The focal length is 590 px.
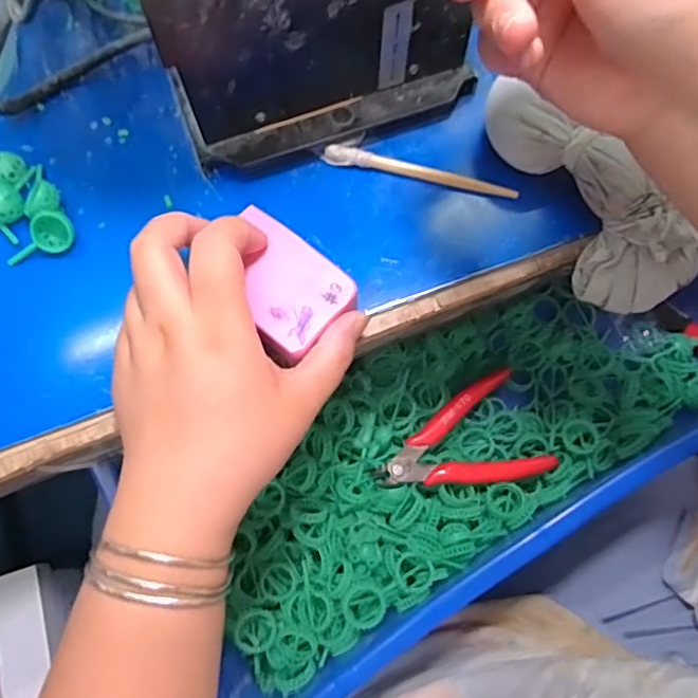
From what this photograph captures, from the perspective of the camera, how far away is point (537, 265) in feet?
1.011

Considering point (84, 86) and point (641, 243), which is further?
point (84, 86)

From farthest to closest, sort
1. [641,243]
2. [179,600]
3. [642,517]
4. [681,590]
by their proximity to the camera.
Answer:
[642,517]
[681,590]
[641,243]
[179,600]

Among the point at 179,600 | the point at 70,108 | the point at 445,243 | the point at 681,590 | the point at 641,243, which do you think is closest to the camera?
the point at 179,600

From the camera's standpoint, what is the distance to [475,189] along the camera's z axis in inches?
12.51

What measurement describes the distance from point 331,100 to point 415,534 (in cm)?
26.1

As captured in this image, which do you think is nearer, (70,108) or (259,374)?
(259,374)

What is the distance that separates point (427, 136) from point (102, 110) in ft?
0.614

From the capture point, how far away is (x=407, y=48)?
11.82 inches

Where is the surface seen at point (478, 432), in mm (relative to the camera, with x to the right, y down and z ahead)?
(91, 58, 417)

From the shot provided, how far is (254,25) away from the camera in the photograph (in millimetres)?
253

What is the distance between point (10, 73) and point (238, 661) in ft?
1.246

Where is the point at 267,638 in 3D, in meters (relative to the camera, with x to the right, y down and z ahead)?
(-0.050, 0.177, 0.363)

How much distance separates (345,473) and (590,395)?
0.185m

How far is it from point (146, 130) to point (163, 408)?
17.9 cm

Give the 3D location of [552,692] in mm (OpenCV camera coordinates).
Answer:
(107, 180, 311)

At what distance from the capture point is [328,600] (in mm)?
364

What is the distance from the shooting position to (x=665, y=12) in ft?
0.557

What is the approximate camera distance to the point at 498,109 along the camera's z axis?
0.298m

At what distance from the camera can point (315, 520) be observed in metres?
0.379

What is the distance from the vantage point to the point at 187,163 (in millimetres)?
329

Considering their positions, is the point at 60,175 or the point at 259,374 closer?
the point at 259,374

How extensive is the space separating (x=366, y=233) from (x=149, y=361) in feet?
0.428
